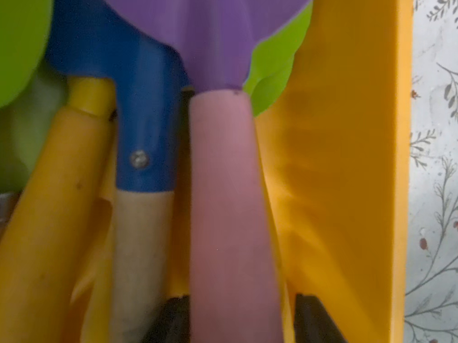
For the gripper to distance itself from the storage box at (360, 149), does it need to move left or right?
left
Is it true that advancing the gripper 60 millimetres would make its fingertips overshoot the storage box at (360, 149)? Write 1 for yes and 0 for no.
1
